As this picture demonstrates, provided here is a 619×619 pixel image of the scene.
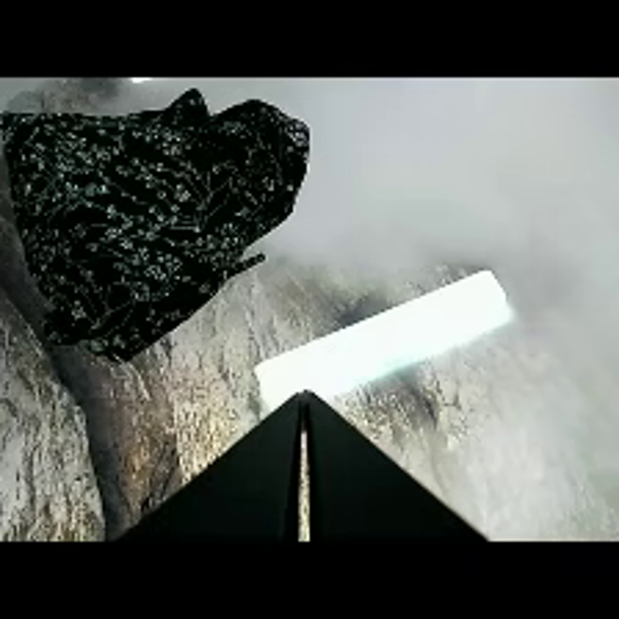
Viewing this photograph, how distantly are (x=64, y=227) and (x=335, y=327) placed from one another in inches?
9.93

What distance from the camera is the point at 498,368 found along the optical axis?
0.575 metres

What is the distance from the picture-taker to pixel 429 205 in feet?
2.141

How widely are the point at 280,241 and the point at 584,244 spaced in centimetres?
28.7

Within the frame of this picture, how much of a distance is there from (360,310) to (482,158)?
0.213 metres

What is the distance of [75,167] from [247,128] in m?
0.174

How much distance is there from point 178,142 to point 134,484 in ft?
1.020

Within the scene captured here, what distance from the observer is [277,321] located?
608 millimetres

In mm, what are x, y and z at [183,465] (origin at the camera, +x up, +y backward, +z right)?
(-122, -555, -88)

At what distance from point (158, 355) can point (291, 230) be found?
177mm

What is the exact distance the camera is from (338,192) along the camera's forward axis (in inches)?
26.30

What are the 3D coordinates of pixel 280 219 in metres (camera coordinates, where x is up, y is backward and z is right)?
(0.098, -0.652, -0.009)

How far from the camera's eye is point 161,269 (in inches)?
22.53

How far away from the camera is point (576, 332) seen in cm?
58.4

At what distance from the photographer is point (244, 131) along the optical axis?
0.655m

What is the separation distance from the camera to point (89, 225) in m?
0.563

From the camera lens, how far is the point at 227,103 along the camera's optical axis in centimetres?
73.0

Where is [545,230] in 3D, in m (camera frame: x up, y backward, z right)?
(0.085, -0.631, 0.244)
